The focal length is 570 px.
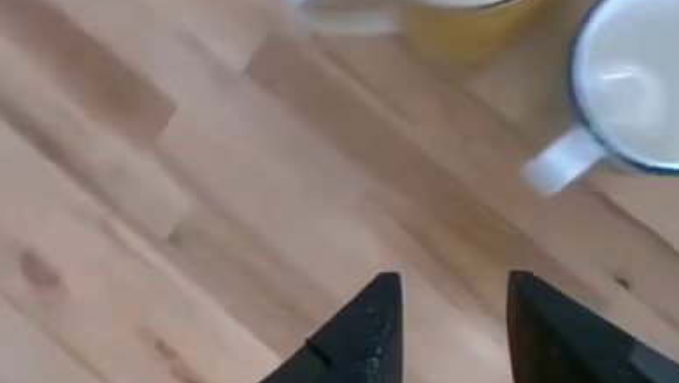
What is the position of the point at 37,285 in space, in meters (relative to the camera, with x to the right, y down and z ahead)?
(-0.209, 0.066, 0.420)

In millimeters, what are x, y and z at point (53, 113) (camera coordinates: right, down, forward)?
(-200, -55, 425)

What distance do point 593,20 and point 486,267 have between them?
18.8 centimetres

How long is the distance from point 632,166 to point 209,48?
0.29 metres

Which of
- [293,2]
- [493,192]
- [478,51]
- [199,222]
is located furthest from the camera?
[199,222]

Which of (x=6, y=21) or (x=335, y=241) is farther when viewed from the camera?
(x=6, y=21)

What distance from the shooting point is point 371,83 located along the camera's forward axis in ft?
1.25

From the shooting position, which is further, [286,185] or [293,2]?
[286,185]

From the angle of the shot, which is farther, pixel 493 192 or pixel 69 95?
pixel 69 95

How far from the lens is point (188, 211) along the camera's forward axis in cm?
40.2

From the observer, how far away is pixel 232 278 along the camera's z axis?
1.291 ft

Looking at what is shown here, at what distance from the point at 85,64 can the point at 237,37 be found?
11.2 cm

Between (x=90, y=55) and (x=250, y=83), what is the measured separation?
11.8cm

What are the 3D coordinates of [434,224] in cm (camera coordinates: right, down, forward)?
(6.3, 2.1, 37.0)

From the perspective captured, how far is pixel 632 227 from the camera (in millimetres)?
345

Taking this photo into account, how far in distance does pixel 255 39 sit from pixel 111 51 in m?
0.10

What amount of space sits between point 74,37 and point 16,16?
4.7cm

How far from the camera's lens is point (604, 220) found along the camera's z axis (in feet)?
1.14

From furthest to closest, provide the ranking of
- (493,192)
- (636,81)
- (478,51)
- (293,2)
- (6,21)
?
(6,21)
(493,192)
(636,81)
(478,51)
(293,2)

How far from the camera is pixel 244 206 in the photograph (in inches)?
15.54

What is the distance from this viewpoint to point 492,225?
1.189 ft

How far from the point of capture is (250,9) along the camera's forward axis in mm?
401

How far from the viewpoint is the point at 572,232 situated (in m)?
0.35
